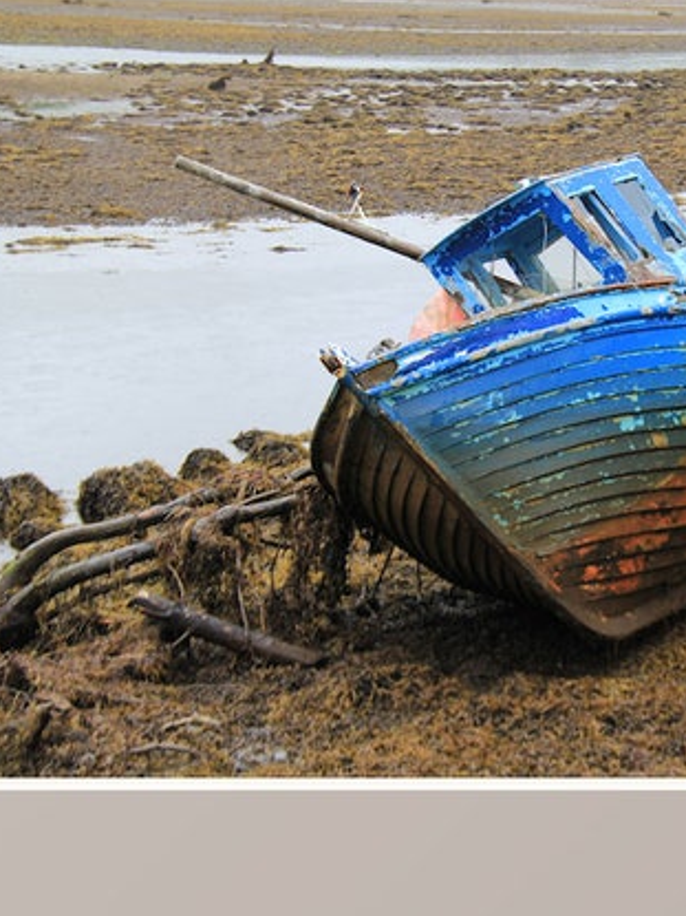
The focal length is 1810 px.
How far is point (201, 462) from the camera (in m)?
12.03
